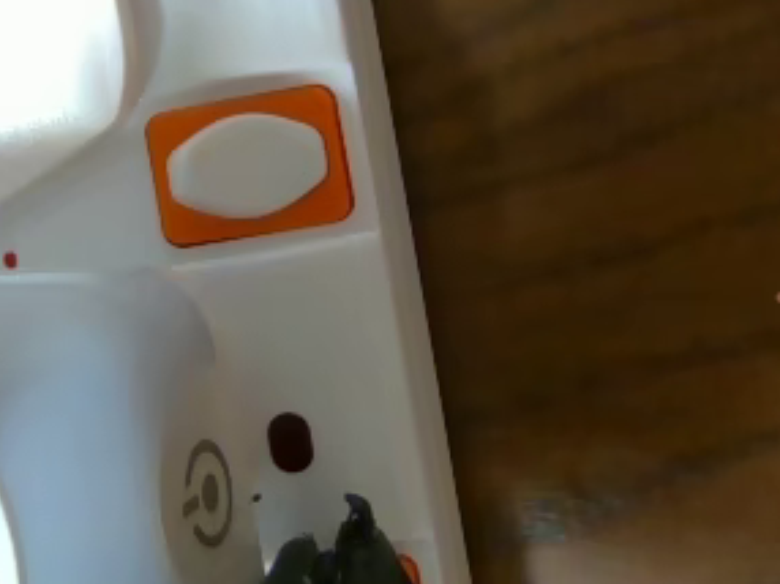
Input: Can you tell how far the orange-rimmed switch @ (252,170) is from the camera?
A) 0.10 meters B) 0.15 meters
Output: A
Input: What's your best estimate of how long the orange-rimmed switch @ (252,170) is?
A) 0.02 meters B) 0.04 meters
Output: A
